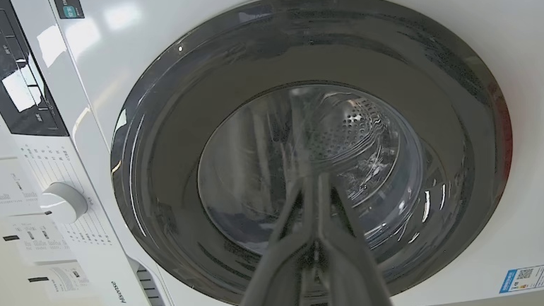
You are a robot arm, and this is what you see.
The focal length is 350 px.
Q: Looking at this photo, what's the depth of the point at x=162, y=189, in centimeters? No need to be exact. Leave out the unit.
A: 44
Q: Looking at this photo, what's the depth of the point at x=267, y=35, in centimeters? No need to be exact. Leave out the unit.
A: 32
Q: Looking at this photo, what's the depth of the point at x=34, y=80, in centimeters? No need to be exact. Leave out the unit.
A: 42
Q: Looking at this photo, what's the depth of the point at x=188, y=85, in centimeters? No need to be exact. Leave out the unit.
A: 36
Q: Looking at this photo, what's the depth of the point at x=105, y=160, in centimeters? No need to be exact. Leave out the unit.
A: 47
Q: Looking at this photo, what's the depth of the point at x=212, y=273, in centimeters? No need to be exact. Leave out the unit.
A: 53
